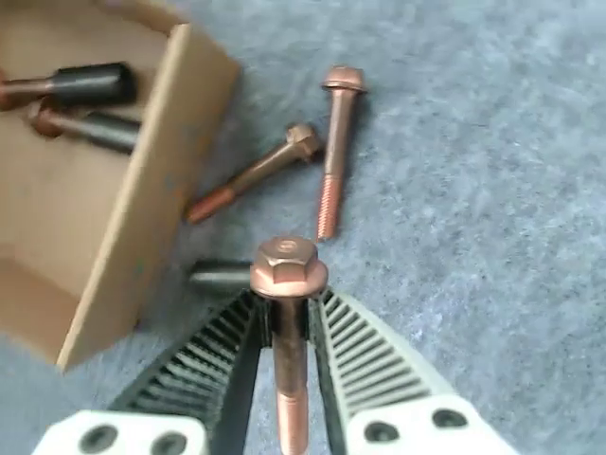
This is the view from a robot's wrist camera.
Measure the straight-line distance from the spare dark sleeve at pixel [220, 275] to the copper hex-head bolt at pixel [289, 270]. I need it in meters. A rough figure will do. Format: JSON
Answer: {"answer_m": 0.09}
what is distance of the spot at [228, 76] to the camera
I need it in meters. A rough figure will do. Format: JSON
Answer: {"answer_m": 0.19}
How long would a straight line from the open brown cardboard box at pixel [143, 218] to the spot at [228, 76] be in meters? A rough figure will do. Format: JSON
Answer: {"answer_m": 0.07}
Give me the range from the camera to the open brown cardboard box at pixel [143, 218]. I need it in meters. A rough figure will do. Format: JSON
Answer: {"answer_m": 0.18}
Please tell me the depth of the spot at [17, 210] as seen from the camera. I need it in meters. A rough figure will do. Format: JSON
Answer: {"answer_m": 0.23}
